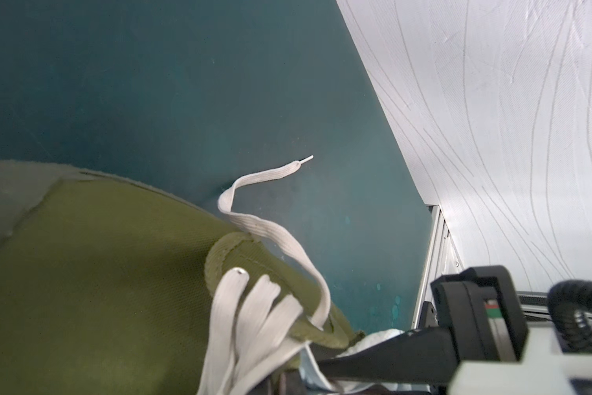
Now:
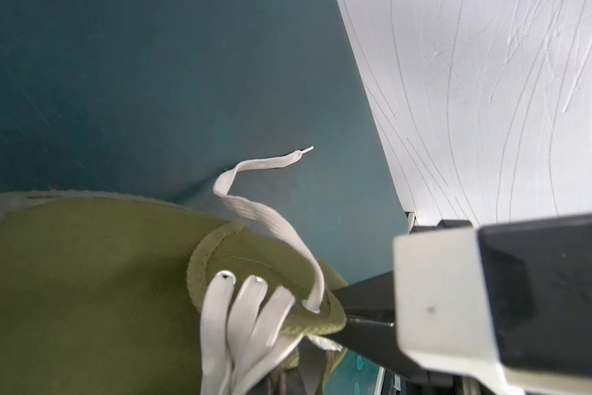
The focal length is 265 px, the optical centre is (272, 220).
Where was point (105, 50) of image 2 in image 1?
[101, 86]
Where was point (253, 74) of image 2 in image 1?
[247, 87]
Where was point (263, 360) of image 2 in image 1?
moved
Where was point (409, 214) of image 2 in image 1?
[432, 208]
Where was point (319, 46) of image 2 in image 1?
[318, 48]
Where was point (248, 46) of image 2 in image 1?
[241, 60]
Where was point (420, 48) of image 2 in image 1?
[429, 34]
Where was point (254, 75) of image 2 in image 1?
[249, 88]
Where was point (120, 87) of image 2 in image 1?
[117, 118]
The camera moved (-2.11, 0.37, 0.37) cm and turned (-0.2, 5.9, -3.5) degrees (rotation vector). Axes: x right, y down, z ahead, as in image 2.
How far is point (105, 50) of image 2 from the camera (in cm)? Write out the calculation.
In image 1: (101, 86)
Lens distortion: small, but non-square pixels can throw off triangulation
Estimated depth ~ 13.2 cm
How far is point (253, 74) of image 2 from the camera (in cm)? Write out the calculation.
In image 1: (247, 87)
Lens distortion: small, but non-square pixels can throw off triangulation
Estimated depth ~ 21.4 cm
